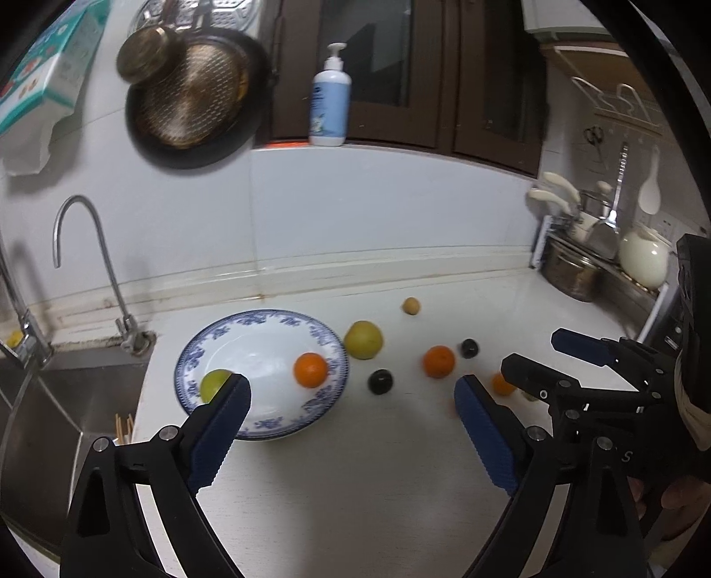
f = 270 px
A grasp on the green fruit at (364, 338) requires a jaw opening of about 0.05 meters.
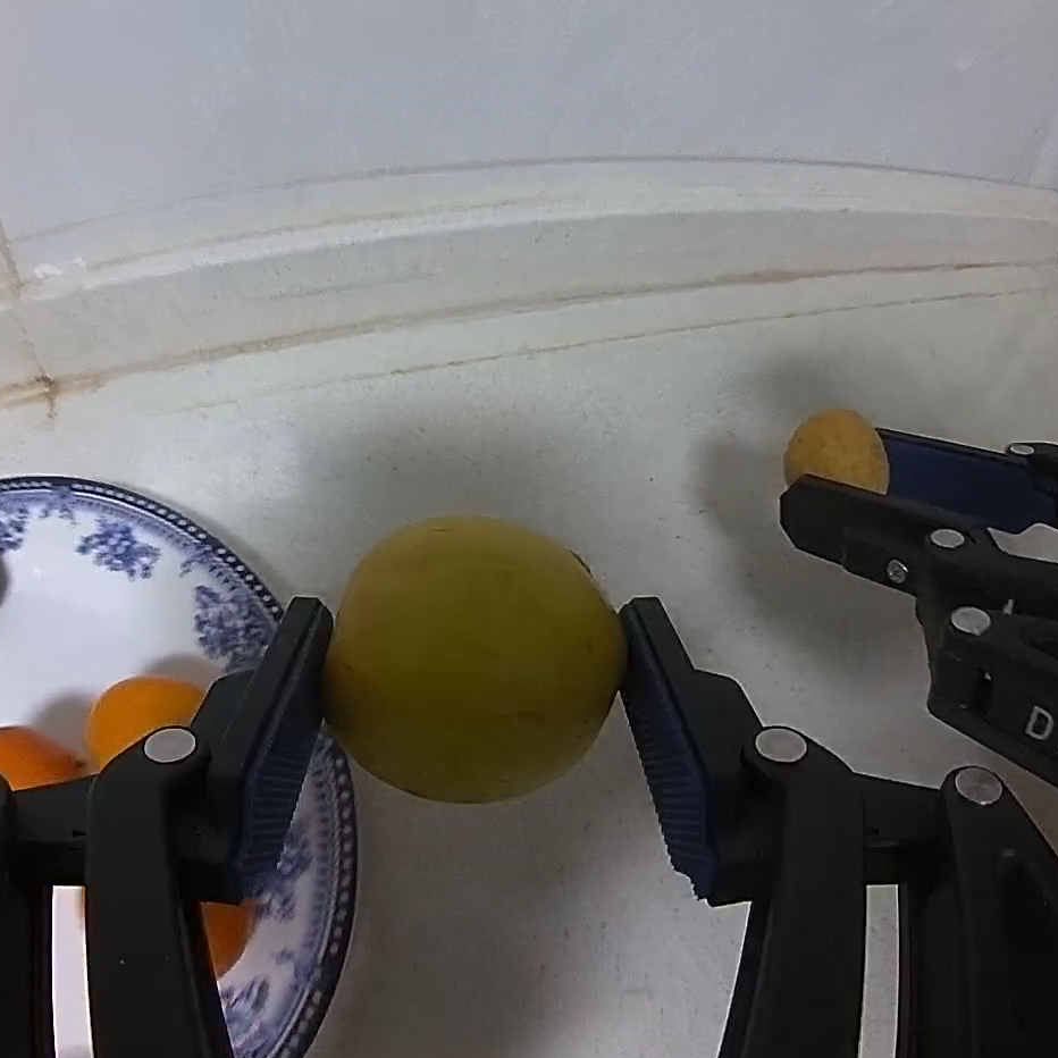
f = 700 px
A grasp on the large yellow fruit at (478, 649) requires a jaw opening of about 0.04 meters.
